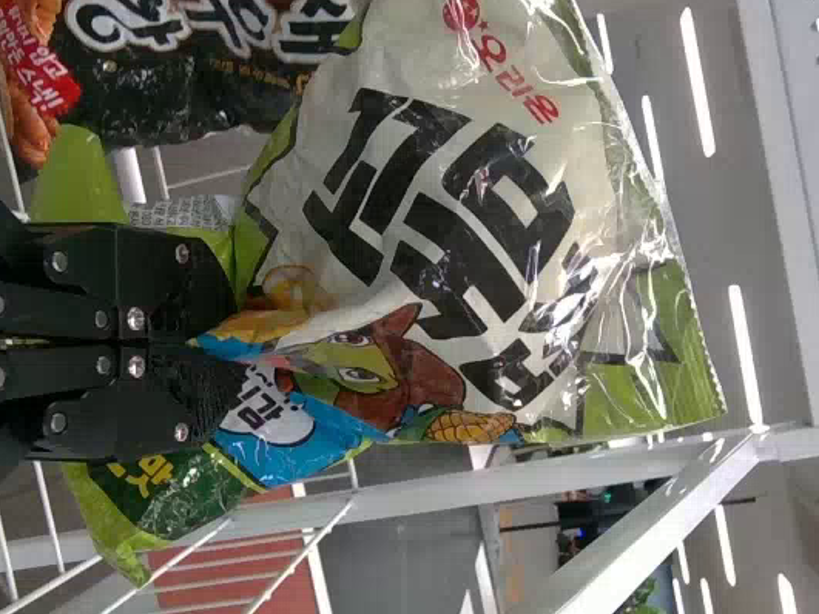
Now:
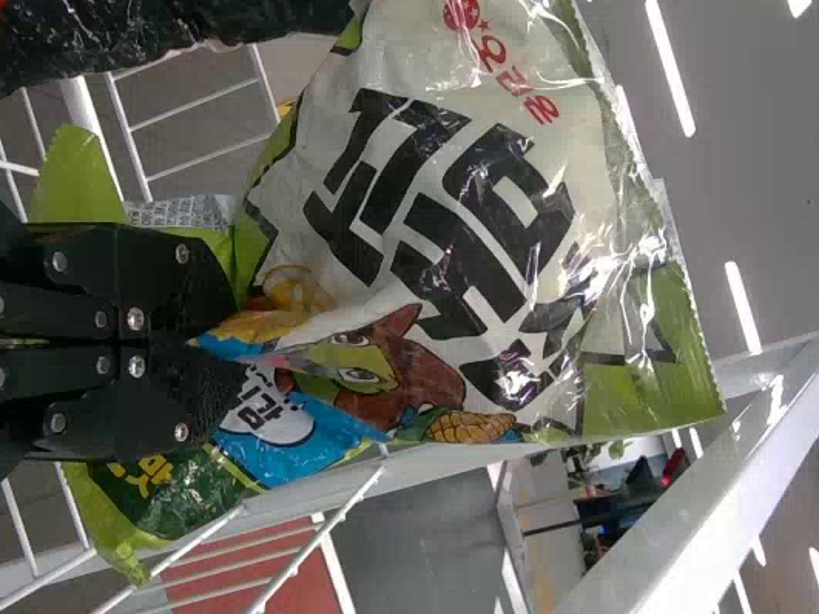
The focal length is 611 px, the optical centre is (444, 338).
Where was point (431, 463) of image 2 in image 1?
[393, 502]
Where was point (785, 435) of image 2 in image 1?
[649, 543]
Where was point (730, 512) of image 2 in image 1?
[577, 610]
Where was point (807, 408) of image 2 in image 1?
[680, 516]
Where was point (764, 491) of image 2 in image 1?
[615, 590]
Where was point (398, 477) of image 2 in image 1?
[365, 510]
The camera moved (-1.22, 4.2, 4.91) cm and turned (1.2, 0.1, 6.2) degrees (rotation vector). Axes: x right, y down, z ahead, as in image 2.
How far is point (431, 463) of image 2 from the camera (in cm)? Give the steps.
In image 1: (393, 502)
Lens distortion: small
With the camera's turn undone = (393, 502) rotated by (-1.2, -0.1, -6.2) degrees = (410, 520)
Shift in y = 520 - 463 = 57 px
Pixels from centre = 520 - 338 = 182 px
Depth = (focal length * move down - pixels from centre * move ahead) / shift = (611 * 4.2 - 182 * 4.91) / 57 = (2566.2 - 893.62) / 57 = 1672.58 / 57 = 29.3 cm
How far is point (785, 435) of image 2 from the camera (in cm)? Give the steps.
In image 1: (649, 543)
Lens distortion: small
With the camera's turn undone = (649, 543) rotated by (-1.2, -0.1, -6.2) degrees = (671, 534)
Shift in x = 671 - 785 = -114 px
Pixels from centre = 671 - 444 = 227 px
Depth = (focal length * move right - pixels from centre * move ahead) / shift = (611 * (-1.22) - 227 * 4.91) / (-114) = (-745.42 - 1114.57) / (-114) = -1859.99 / (-114) = 16.3 cm
